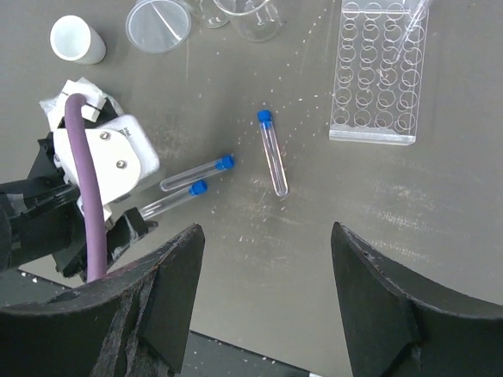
In the left-right direction, the funnel is displaced from the claw by 113 millimetres left.
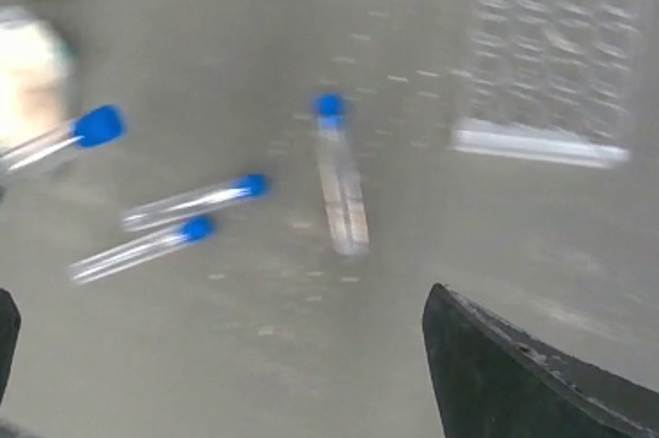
In the left-right direction, the empty-looking tube rack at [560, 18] is displaced from the claw by 173 millimetres right.
